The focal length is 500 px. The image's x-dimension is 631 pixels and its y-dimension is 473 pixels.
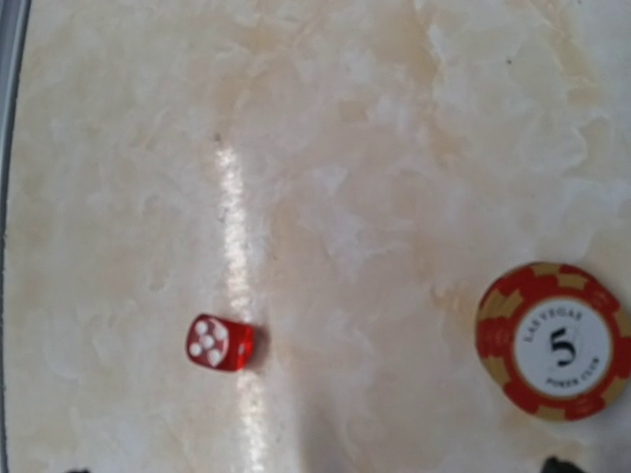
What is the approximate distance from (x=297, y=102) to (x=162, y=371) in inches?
4.17

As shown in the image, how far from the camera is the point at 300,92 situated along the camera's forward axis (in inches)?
6.98

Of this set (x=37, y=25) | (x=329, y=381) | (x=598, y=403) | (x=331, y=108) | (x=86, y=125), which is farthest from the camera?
(x=37, y=25)

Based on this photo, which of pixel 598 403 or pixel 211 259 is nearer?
pixel 598 403

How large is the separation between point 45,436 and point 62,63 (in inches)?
6.51

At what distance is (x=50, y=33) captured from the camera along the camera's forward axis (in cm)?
22.4

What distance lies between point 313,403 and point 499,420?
56 mm

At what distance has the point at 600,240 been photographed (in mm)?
139

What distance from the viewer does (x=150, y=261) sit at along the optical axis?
7.01 inches

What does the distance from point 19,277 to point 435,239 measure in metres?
0.167

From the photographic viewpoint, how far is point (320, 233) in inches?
6.43

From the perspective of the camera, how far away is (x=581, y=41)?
154 millimetres

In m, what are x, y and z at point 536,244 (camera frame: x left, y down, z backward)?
(-0.068, 0.002, -0.144)

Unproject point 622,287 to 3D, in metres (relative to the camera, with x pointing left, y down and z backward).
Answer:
(-0.092, 0.015, -0.134)

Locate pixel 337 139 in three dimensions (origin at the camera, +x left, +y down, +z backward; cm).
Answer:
(-0.9, -3.3, -16.9)

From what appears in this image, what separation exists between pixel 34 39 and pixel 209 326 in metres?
0.186

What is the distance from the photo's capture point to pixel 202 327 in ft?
0.489

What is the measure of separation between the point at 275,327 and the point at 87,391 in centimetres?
7.8

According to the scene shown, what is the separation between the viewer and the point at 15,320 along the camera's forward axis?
190 mm

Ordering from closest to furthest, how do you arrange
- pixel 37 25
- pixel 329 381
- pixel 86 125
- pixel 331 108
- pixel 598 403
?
pixel 598 403 → pixel 329 381 → pixel 331 108 → pixel 86 125 → pixel 37 25

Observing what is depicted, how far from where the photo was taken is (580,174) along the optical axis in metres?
0.145

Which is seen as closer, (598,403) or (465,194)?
(598,403)

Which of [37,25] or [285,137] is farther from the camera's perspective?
[37,25]
